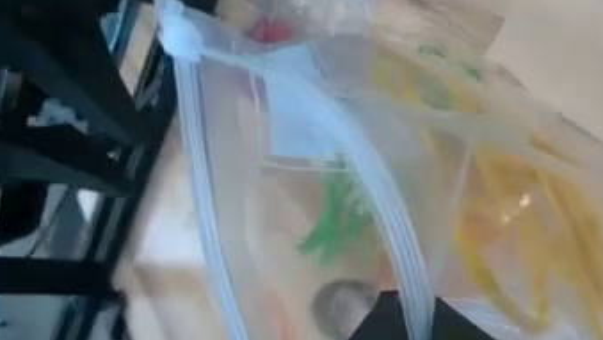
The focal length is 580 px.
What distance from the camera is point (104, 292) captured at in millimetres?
725

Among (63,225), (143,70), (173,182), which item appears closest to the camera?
(173,182)

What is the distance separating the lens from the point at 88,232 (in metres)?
0.75

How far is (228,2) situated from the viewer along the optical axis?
1.922ft

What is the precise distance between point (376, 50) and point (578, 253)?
7.84 inches

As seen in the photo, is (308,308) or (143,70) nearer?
(308,308)

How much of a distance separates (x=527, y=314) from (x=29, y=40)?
257 mm

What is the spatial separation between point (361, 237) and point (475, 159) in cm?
10.4

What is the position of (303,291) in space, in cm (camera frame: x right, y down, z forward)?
(0.2, 8.8, 41.5)

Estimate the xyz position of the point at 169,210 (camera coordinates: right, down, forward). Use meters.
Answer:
(-0.137, 0.045, 0.629)

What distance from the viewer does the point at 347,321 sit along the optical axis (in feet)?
1.25

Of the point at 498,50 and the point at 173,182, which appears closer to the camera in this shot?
the point at 498,50

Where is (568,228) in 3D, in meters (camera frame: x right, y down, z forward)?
(0.132, 0.029, 0.272)

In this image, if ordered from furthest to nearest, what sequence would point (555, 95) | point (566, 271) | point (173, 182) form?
point (173, 182)
point (555, 95)
point (566, 271)

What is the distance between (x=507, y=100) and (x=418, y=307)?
251 mm

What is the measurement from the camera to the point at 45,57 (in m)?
0.25

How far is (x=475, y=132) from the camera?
316 mm

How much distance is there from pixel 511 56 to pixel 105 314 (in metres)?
0.58

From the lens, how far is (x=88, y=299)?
72.3cm

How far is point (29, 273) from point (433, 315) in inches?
26.75

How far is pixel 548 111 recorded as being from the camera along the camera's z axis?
293 millimetres

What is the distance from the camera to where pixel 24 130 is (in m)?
0.29
